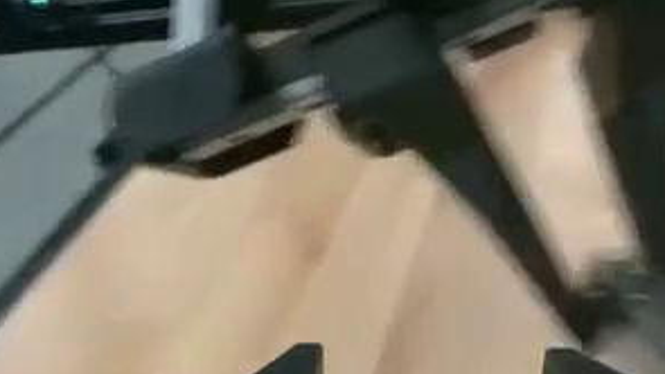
### Does pixel 479,334 lie beyond 5.3 in of the camera?
Yes

### How far is pixel 152,19 beyond pixel 147,161 as seen from the camera?
18.3 in

### Which of these is closer to the viewer: pixel 593,244 or pixel 12,280?
Pixel 593,244

### Straight-line distance, pixel 593,244 to pixel 145,264?
8.4 in

### Can you tell how far pixel 145,264 is from the camera?
14.5 in

### Where along the depth axis is pixel 530,219, counting from the camera?
6.2 in

### Estimate how far pixel 152,19 lies from pixel 12,280 in the physical scene.
12.2 in

### Checking: how far is pixel 147,161 from pixel 479,334?
6.4 in

